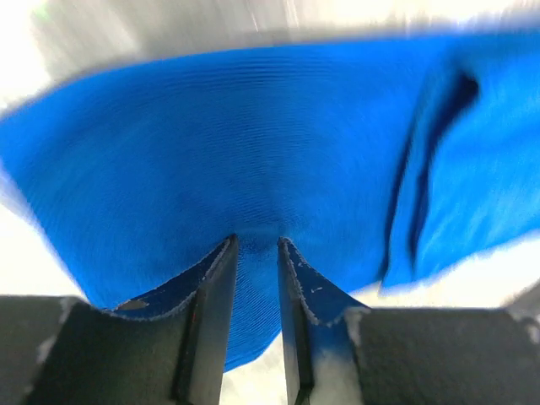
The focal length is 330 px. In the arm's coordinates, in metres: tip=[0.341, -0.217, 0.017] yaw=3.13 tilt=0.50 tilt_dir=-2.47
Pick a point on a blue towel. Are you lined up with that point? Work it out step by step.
Blue towel: at (386, 153)
Going straight down, the gripper lands at: (246, 228)
Gap right in the image ≈ 0.070 m
Gap up in the image ≈ 0.030 m
Image right, in the arm's axes = (cos(yaw), sin(yaw)) = (cos(3.13), sin(3.13)) = (-1.000, 0.012)
Image up, in the arm's axes = (-sin(yaw), cos(yaw)) = (-0.012, -1.000)
Move = gap right × image right + gap up × image up = 0.070 × (-1.000, 0.012) + 0.030 × (-0.012, -1.000) = (-0.070, -0.029) m
New position = tip + move = (0.341, -0.217) + (-0.070, -0.029) = (0.271, -0.246) m
Distance to move = √((-0.070)² + (-0.029)²) = 0.076 m
Lined up (within 0.02 m)? 0.076 ≥ 0.02, so no
